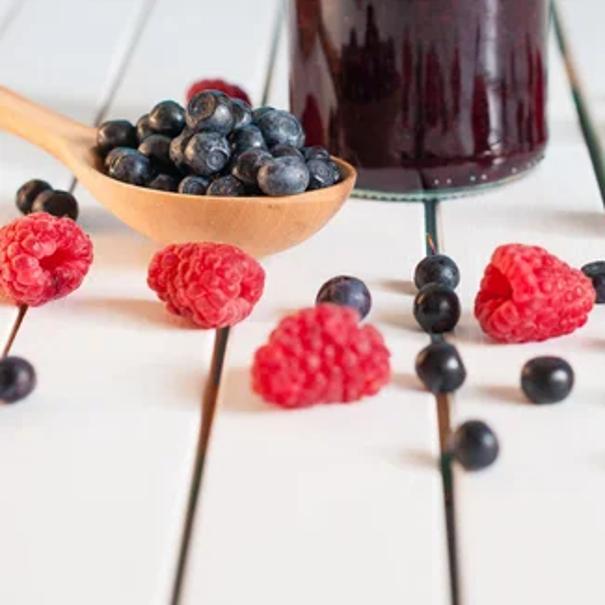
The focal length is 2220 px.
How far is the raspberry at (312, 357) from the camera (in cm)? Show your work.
Endpoints: (252, 357), (390, 357)
True size ≈ 3.0 cm
Apparent size = 390 - 252 = 138 px
Distance from the camera = focal length · true size / apparent size = 2220 · 3.0 / 138 = 48.3 cm
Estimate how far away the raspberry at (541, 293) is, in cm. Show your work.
Endpoints: (475, 294), (595, 294)
True size ≈ 2.8 cm
Apparent size = 595 - 475 = 120 px
Distance from the camera = focal length · true size / apparent size = 2220 · 2.8 / 120 = 51.8 cm
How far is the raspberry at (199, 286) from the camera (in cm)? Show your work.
Endpoints: (146, 281), (265, 281)
True size ≈ 2.8 cm
Apparent size = 265 - 146 = 119 px
Distance from the camera = focal length · true size / apparent size = 2220 · 2.8 / 119 = 52.2 cm
